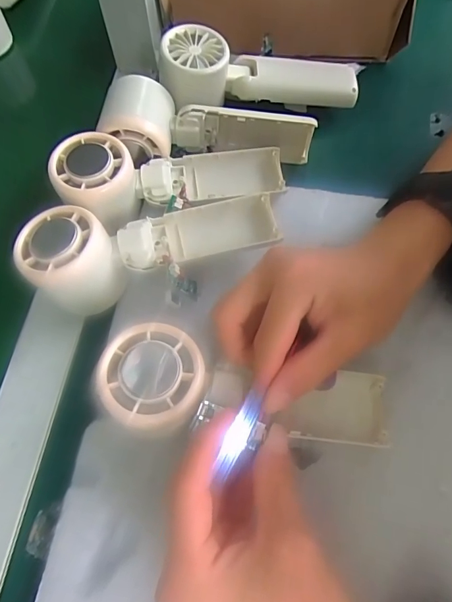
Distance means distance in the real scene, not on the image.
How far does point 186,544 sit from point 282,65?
1.159ft

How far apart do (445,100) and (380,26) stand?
86 mm

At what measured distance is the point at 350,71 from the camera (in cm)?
35.8

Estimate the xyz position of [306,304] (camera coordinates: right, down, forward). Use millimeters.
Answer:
(41, 2, 213)

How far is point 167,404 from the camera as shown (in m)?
0.211

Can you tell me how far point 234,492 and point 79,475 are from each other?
0.319ft

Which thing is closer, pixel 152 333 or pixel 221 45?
pixel 152 333

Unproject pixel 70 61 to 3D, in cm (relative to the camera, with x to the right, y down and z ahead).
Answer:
(-15.8, -24.3, 42.2)

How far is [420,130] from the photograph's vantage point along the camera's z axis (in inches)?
14.26

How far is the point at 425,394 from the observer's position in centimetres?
26.0

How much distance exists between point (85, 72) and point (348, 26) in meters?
0.251

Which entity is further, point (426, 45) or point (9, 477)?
point (426, 45)

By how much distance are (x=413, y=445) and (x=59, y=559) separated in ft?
0.694

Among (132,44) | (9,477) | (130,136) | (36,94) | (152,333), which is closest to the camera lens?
(152,333)

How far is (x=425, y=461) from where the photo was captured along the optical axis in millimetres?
243

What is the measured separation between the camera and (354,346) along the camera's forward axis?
21.7 centimetres

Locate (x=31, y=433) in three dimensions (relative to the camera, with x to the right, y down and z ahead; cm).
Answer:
(-12.4, 8.4, 26.6)

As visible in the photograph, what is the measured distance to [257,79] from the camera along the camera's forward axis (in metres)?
0.336

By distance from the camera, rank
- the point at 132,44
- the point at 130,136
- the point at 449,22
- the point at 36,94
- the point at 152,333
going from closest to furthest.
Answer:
the point at 152,333, the point at 130,136, the point at 132,44, the point at 449,22, the point at 36,94

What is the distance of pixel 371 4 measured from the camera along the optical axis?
34.8cm

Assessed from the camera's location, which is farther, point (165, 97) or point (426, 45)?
point (426, 45)

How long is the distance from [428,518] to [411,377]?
80mm

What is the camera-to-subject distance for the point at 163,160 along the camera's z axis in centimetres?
31.4
